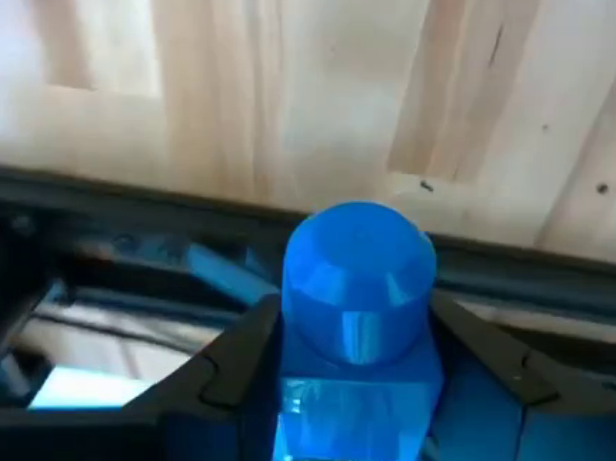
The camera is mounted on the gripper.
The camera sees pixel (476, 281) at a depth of 0.193 m.
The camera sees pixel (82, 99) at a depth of 0.177 m.
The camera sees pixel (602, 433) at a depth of 0.046 m.
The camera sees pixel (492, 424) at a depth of 0.067 m.
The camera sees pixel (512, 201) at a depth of 0.184 m.
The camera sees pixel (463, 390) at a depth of 0.077 m.
